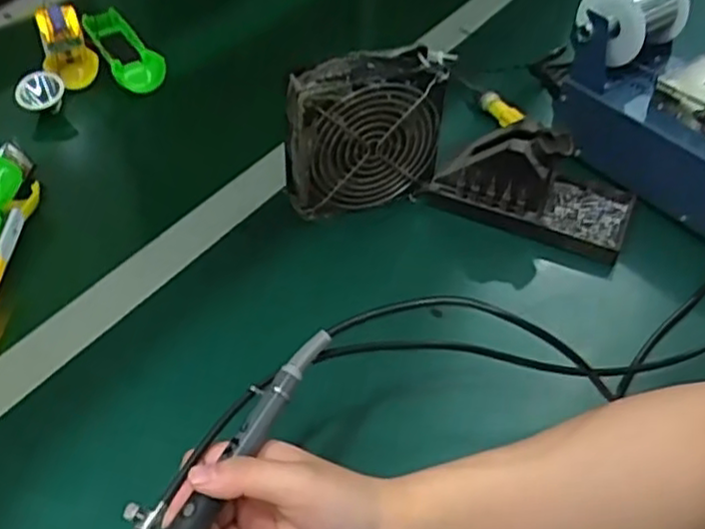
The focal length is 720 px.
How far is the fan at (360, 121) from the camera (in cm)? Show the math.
Edge pixels: (371, 51), (370, 208)
Physical span ≈ 12.5 cm
Span in pixels = √((371 - 370)² + (208 - 51)²) = 157 px
Depth = focal length × physical span / span in pixels = 720 × 12.5 / 157 = 57.3 cm
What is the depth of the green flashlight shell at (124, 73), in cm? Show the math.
Edge pixels: (83, 14), (158, 88)
Physical span ≈ 11.4 cm
Span in pixels = √((158 - 83)² + (88 - 14)²) = 105 px
Depth = focal length × physical span / span in pixels = 720 × 11.4 / 105 = 78.2 cm
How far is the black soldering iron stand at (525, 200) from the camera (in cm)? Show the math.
Edge pixels: (421, 186), (619, 253)
Physical span ≈ 16.6 cm
Span in pixels = √((619 - 421)² + (253 - 186)²) = 209 px
Depth = focal length × physical span / span in pixels = 720 × 16.6 / 209 = 57.2 cm
